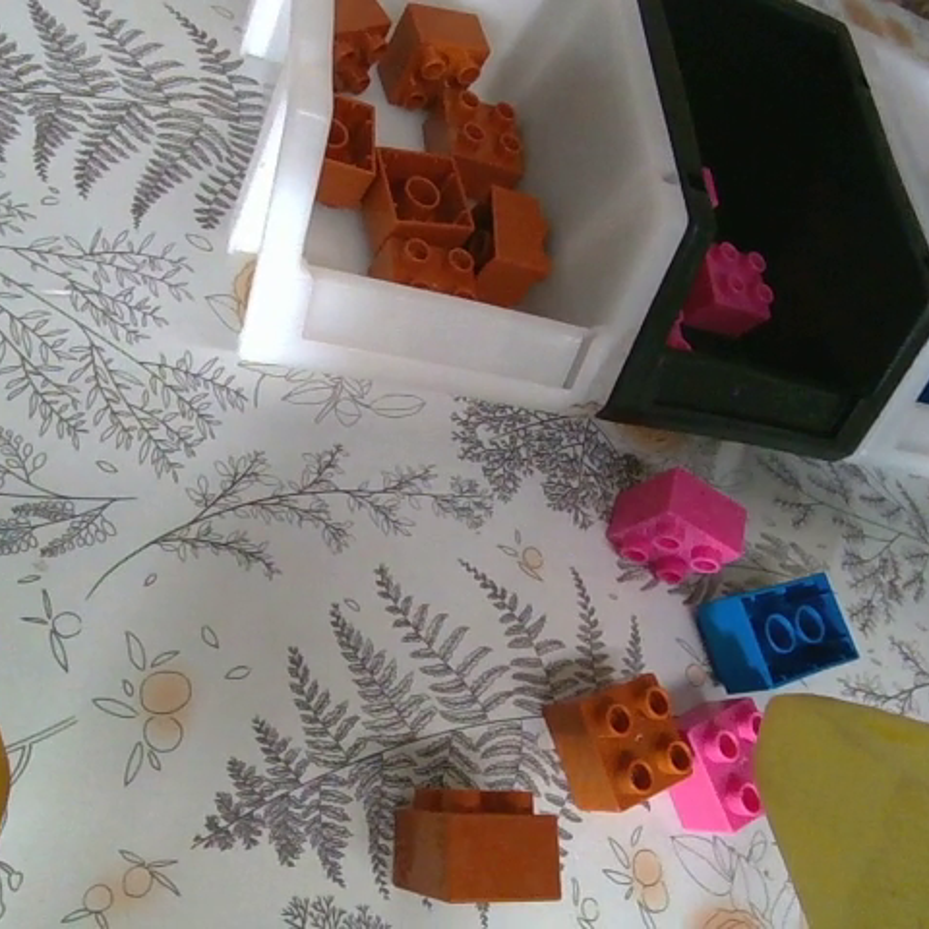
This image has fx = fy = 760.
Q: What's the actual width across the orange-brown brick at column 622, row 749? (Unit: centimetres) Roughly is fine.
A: Around 4 cm across.
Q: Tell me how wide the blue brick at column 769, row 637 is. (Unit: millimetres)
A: 31 mm
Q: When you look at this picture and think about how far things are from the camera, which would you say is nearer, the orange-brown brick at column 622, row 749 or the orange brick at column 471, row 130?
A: The orange-brown brick.
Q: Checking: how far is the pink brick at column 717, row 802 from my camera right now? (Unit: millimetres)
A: The camera is 226 mm from the pink brick at column 717, row 802.
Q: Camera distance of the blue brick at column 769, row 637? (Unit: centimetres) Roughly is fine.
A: 25 cm, roughly.
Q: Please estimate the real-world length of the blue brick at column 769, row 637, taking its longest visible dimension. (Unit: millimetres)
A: I'd say 50 mm.
